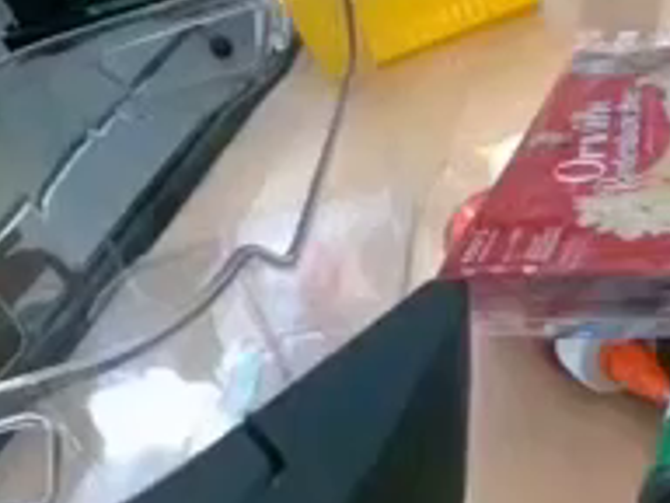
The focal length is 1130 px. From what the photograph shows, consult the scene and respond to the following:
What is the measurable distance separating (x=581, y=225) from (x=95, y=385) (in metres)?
0.215

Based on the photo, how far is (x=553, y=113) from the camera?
0.395 m

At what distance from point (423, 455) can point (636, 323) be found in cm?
22.3

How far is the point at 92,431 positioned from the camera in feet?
1.427

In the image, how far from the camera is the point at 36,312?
1.607 ft

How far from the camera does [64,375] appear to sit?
454 mm

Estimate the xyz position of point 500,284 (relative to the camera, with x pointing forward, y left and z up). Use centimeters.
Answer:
(31.7, -4.7, -0.9)

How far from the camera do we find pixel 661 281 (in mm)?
292

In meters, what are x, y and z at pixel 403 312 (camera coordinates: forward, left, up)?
(0.099, -0.006, -0.005)

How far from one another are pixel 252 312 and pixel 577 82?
6.08 inches

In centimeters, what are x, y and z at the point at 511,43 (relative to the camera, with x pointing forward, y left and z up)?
(58.8, -9.4, 11.0)

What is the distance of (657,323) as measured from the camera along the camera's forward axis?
292mm

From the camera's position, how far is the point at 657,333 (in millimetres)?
292

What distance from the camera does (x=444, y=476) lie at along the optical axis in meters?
0.093

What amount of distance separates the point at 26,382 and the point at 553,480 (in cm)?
21.5

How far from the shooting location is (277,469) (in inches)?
2.82
